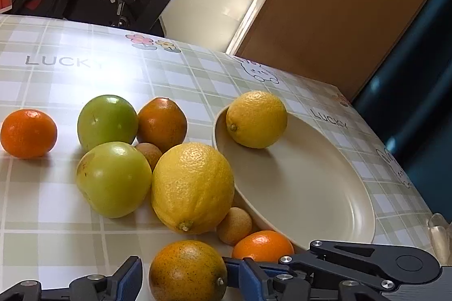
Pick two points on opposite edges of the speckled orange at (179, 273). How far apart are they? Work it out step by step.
Physical size ≈ 3.9 cm
Endpoints: (148, 272), (227, 275)
Size in pixels = sqrt((227 - 148)^2 + (275 - 272)^2) = 79 px
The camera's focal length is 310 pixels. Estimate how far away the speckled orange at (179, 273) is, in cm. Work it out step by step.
Depth = focal length * physical size / size in pixels = 310 * 3.9 / 79 = 15.3 cm
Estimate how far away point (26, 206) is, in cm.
17.5
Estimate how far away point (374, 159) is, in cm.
44.3
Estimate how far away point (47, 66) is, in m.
0.273
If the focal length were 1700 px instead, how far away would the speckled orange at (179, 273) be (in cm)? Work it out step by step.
Depth = focal length * physical size / size in pixels = 1700 * 3.9 / 79 = 83.9 cm
